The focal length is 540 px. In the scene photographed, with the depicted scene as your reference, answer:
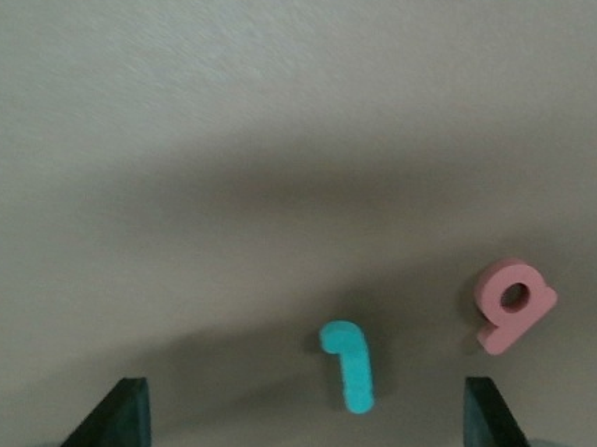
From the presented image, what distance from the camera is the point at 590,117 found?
0.601 ft

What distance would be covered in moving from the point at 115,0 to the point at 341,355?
0.457 feet

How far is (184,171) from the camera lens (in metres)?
0.183

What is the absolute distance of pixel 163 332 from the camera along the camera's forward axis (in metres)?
0.194

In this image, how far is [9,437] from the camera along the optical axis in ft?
0.657

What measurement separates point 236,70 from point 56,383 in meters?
0.124

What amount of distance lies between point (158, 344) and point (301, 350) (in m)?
0.050

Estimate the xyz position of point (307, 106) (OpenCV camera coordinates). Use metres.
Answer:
(0.003, -0.039, 0.179)

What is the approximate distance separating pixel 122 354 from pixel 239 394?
0.142ft

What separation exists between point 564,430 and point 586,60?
0.468 feet

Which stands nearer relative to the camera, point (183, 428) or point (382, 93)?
point (382, 93)

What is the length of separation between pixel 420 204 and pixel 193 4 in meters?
0.101

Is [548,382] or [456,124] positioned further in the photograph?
[548,382]

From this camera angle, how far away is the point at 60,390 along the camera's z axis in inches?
7.77

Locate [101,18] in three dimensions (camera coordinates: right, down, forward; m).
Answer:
(-0.062, -0.065, 0.172)

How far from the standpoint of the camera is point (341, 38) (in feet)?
0.574

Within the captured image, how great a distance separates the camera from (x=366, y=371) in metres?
0.191

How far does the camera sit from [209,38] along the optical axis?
0.570 ft

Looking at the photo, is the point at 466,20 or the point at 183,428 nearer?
the point at 466,20

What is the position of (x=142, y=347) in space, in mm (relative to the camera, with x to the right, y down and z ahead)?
(-54, 43, 195)

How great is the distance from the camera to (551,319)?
7.86 inches
